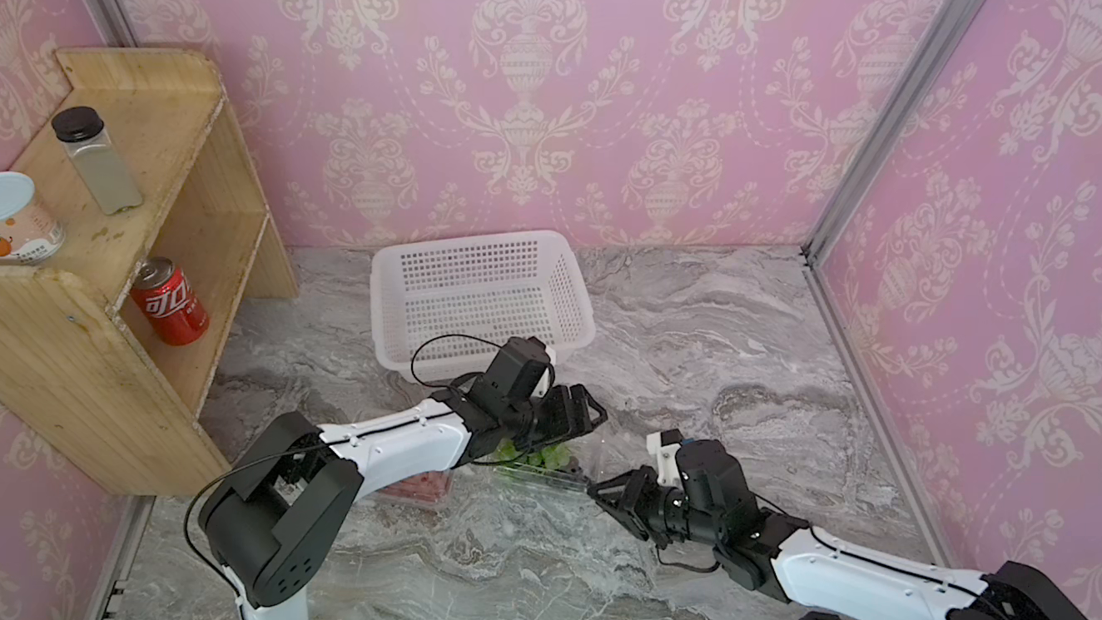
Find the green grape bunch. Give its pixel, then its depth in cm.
(553, 458), 89.4 cm
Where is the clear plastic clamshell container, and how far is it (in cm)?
(426, 478), 86.5 cm
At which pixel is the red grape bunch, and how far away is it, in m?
(430, 485), 0.859 m
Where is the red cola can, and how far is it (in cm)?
(178, 316), 77.3 cm
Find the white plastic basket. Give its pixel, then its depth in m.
(437, 305), 1.137 m
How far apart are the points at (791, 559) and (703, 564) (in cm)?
12.9
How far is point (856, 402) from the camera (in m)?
1.017
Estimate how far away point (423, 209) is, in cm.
119.3
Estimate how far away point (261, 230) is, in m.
0.972
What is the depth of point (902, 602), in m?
0.498
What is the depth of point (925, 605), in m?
0.479
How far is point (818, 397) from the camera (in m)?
1.021
